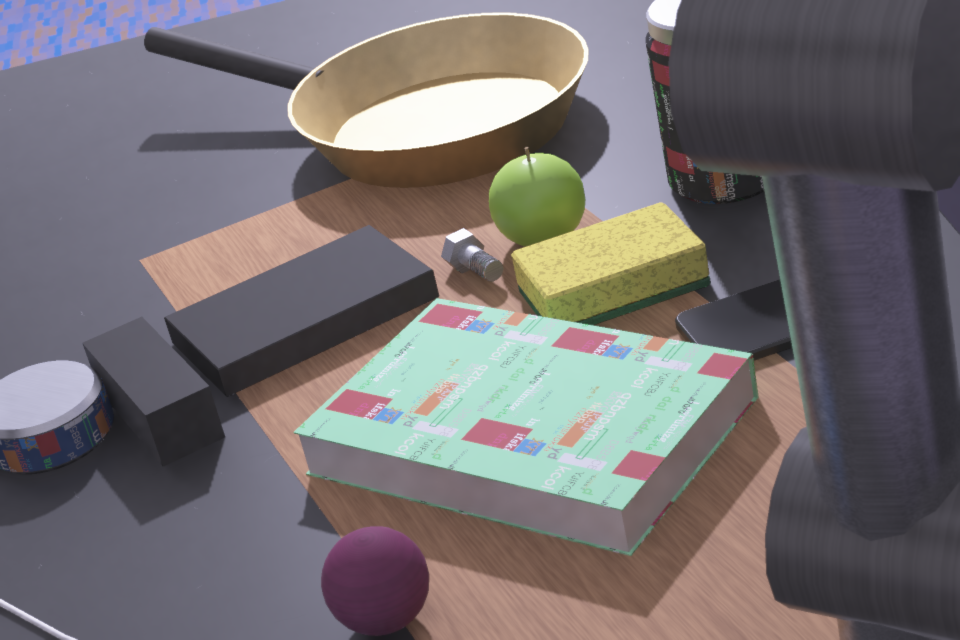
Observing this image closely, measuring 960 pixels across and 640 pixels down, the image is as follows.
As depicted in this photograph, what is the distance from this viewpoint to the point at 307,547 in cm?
108.6

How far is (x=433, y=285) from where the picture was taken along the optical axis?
1.290m

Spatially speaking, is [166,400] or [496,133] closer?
[166,400]

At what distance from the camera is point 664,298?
1234 millimetres

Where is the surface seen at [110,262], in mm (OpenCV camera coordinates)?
(-278, -43, 1437)

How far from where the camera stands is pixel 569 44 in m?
1.524

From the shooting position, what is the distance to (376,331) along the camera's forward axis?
127.4cm

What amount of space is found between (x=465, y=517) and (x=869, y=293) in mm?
474

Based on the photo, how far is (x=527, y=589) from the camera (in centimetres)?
101.6

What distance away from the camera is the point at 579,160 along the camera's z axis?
1.430 metres

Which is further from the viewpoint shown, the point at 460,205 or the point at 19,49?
the point at 19,49

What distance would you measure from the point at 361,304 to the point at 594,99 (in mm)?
343

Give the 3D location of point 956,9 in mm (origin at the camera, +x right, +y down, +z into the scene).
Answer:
(150, -98, 602)

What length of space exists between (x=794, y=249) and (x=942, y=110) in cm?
7.3

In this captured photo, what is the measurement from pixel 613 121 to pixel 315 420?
447 millimetres

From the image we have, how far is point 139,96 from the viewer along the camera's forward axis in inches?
67.04

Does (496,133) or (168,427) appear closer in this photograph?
(168,427)
